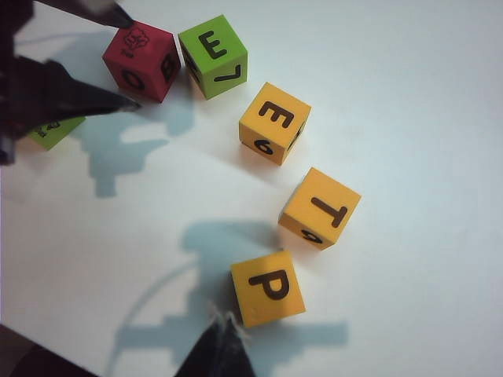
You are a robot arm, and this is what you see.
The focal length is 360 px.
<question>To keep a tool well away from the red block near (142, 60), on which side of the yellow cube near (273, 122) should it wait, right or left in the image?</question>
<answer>right</answer>
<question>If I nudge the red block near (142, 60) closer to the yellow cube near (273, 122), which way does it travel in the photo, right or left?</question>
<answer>right</answer>
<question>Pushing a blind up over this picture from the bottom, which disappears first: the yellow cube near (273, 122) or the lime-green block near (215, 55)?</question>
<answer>the yellow cube</answer>
